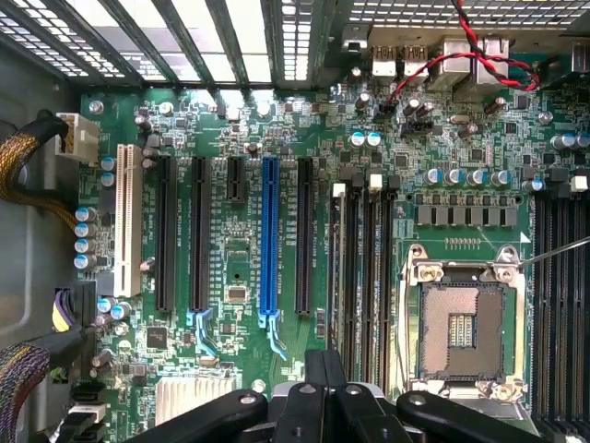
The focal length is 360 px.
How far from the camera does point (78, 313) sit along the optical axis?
20.1 centimetres

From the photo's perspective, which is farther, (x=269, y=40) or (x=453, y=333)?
(x=453, y=333)

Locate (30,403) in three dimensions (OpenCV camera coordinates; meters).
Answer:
(-0.146, 0.098, 0.199)

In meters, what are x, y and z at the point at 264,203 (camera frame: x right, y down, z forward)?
(-0.017, -0.013, 0.210)

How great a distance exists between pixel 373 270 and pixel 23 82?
8.42 inches

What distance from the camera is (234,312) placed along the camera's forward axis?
0.22 meters

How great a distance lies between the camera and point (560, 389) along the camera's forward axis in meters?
0.22

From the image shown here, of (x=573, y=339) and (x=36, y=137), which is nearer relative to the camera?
(x=36, y=137)

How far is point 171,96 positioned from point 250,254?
0.350 feet

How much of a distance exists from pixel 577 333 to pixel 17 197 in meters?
0.32

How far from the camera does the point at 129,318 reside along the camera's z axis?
0.22 m

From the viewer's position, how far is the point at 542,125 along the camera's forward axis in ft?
0.72

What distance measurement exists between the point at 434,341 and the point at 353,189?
104 millimetres

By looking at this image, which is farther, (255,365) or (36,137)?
(255,365)

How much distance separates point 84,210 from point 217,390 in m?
0.13

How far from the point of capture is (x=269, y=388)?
0.718ft

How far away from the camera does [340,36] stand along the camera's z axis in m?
0.20

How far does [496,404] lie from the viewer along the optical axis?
0.21m

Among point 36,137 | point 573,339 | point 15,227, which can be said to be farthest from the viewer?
point 573,339

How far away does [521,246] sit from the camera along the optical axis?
22.0 centimetres

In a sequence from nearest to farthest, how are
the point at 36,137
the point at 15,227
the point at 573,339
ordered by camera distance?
the point at 36,137 < the point at 15,227 < the point at 573,339

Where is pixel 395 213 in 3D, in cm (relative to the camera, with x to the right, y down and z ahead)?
(6.1, -0.7, 22.0)

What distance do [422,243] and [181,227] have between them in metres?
0.15
